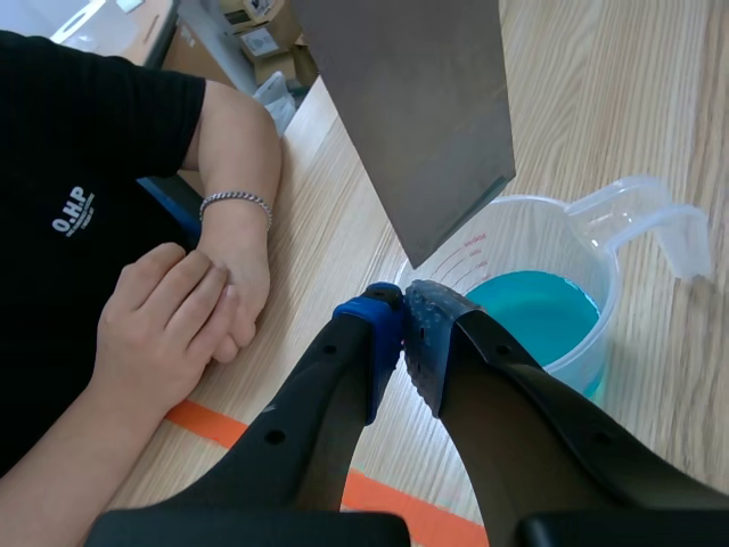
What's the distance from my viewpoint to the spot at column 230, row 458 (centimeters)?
around 6.2 centimeters

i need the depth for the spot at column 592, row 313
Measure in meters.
around 0.213 meters

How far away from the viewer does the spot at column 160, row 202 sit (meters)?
around 0.586 meters

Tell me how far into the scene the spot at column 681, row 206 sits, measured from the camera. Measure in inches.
around 6.8 inches

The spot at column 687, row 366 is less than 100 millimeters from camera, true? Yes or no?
no

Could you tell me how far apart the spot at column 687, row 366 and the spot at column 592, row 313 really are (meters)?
around 0.052 meters

